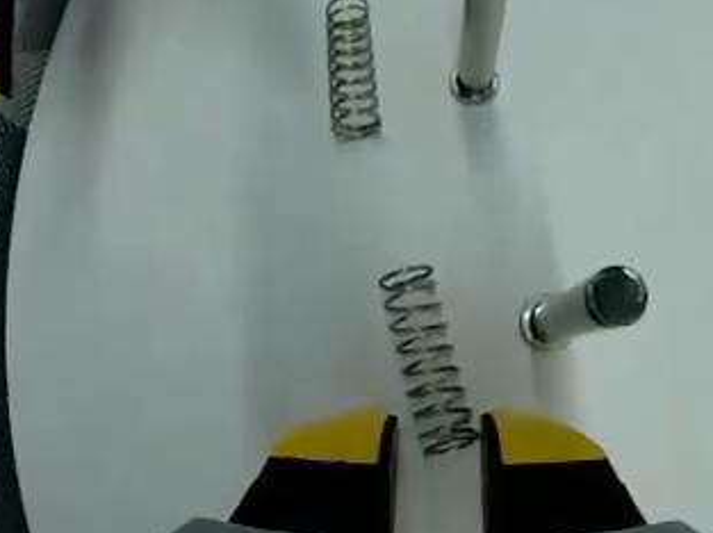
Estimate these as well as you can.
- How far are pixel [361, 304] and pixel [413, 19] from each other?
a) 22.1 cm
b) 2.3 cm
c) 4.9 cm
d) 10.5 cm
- d
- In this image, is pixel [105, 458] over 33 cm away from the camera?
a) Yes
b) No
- b
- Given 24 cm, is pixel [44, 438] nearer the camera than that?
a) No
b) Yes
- b
